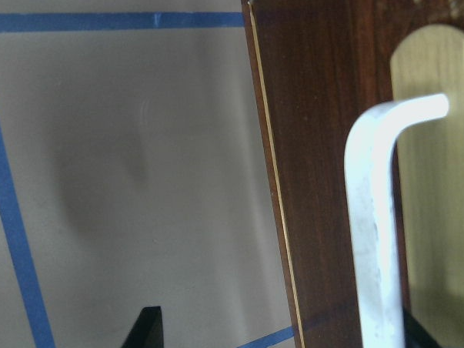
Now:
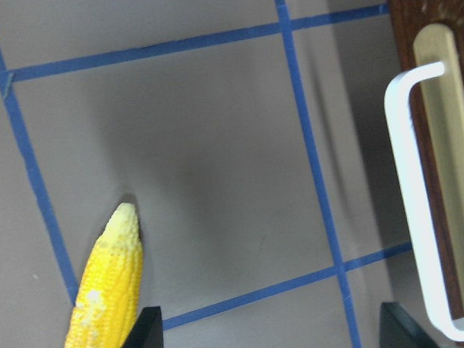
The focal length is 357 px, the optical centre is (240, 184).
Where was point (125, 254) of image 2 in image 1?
out of view
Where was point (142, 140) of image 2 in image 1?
out of view
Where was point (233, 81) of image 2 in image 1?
out of view
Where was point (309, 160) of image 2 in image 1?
[12, 254]
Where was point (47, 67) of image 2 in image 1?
out of view
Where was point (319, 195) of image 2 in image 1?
[31, 310]
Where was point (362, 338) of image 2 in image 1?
out of view
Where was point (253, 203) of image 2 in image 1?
out of view
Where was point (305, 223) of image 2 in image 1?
out of view
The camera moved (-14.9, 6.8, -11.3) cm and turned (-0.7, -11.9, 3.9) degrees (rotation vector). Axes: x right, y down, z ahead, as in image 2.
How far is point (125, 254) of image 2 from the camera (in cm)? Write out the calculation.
In image 1: out of view, so can't triangulate
Estimated depth ≈ 27.7 cm
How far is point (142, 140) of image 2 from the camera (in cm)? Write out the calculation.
In image 1: out of view, so can't triangulate
Estimated depth ≈ 30.7 cm
